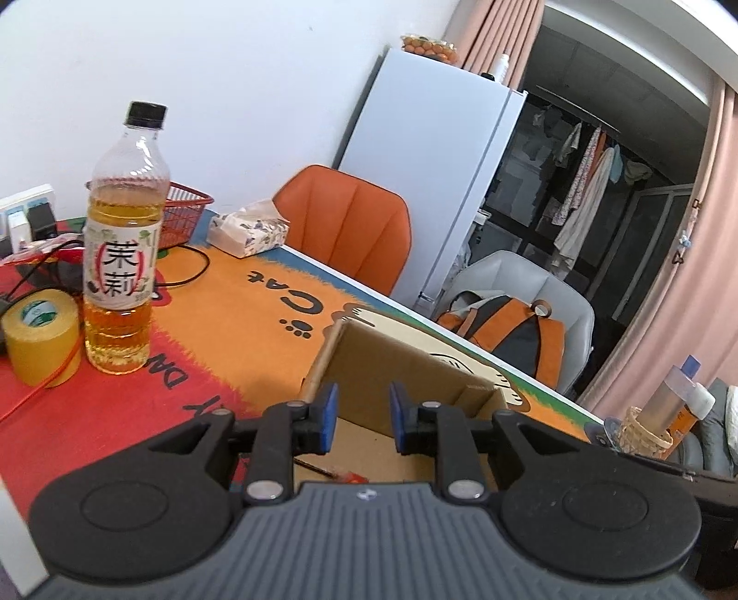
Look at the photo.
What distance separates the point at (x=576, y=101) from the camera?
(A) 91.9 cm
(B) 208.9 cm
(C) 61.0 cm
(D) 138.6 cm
B
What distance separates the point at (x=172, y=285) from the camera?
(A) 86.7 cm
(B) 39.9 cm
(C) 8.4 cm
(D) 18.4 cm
B
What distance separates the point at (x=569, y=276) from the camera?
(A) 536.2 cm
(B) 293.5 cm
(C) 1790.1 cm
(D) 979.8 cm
B
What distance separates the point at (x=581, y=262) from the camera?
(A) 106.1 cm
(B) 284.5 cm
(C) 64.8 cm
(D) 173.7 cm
B
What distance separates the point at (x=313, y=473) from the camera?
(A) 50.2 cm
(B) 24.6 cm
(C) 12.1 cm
B
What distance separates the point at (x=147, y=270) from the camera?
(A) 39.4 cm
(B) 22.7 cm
B
